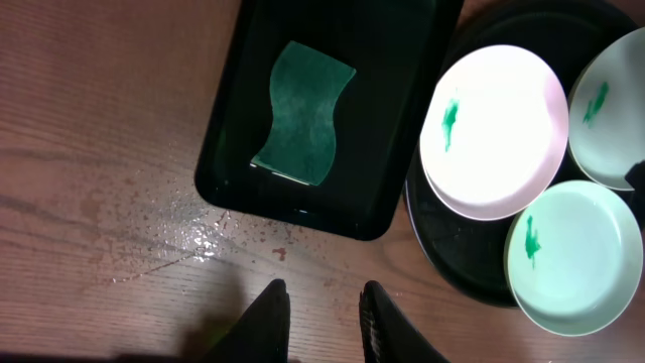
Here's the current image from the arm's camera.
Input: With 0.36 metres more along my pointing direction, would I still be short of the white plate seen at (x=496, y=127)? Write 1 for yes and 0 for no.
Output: 0
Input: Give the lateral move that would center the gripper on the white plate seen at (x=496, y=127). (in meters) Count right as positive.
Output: 0.191
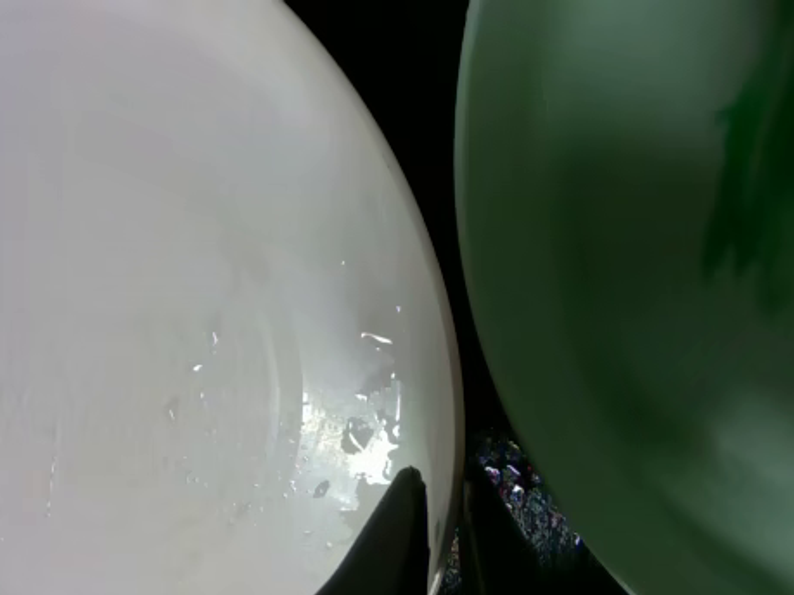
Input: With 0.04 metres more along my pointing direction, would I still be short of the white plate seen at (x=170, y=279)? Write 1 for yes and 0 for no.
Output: 0
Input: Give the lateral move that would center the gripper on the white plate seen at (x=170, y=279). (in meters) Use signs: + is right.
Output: -0.051
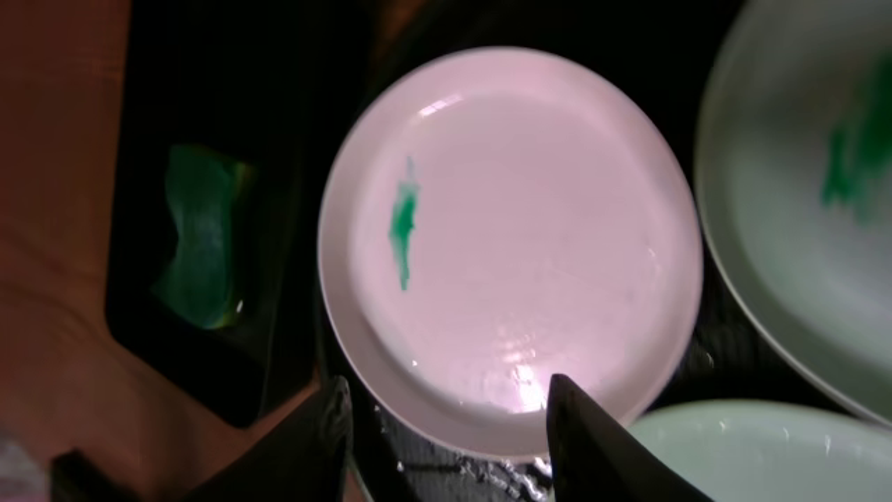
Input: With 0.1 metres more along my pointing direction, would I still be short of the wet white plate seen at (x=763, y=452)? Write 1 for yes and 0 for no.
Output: 0
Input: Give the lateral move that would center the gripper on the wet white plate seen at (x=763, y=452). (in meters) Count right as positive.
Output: 0.117
